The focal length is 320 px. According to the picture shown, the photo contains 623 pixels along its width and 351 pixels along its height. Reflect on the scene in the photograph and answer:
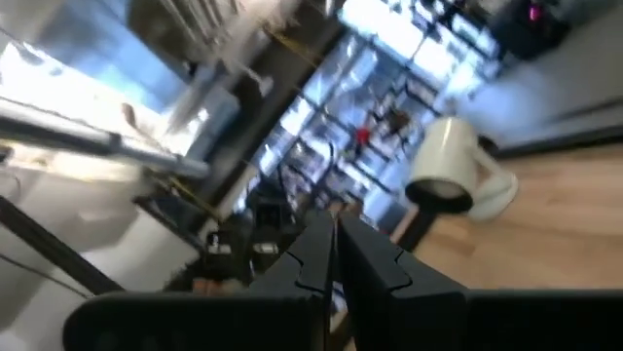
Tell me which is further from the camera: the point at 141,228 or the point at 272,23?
the point at 272,23

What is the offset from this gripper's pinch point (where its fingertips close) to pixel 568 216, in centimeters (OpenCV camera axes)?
(31.3, 3.5, 28.3)

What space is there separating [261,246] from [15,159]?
3.520m

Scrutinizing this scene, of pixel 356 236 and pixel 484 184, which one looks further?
pixel 484 184

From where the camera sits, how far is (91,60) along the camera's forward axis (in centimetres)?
269.5

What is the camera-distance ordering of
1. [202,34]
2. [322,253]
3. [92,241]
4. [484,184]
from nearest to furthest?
[322,253] < [484,184] < [202,34] < [92,241]

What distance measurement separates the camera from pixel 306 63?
4643mm

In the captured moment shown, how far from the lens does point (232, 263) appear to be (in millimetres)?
446

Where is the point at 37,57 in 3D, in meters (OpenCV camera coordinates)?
(-2.007, -0.857, 2.307)

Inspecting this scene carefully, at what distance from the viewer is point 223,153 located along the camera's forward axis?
4.818 m

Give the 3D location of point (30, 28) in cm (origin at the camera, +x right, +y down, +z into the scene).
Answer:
(-194.9, -100.9, 218.9)

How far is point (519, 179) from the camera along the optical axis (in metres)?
0.535

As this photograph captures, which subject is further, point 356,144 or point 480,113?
point 356,144

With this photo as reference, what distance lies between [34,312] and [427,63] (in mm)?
5857

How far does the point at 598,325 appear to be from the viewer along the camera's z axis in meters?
0.036

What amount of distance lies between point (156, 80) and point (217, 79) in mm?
1012

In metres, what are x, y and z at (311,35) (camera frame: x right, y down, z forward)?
(0.011, -2.016, 4.619)

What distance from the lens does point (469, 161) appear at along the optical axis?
50.1 cm

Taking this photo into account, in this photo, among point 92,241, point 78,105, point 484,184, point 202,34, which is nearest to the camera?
point 484,184

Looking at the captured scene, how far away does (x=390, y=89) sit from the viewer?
4482 millimetres

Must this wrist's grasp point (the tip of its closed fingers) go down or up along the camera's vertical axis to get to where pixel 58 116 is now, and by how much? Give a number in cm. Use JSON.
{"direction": "up", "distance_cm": 41.8}

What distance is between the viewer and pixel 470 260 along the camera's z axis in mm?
510

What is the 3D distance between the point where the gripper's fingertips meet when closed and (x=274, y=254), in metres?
0.358

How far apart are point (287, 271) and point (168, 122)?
433.1 cm

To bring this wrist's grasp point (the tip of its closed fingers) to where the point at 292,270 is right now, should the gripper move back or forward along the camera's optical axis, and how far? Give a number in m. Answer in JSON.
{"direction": "back", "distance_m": 0.044}

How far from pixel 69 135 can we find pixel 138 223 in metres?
2.251

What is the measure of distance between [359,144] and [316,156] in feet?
2.117
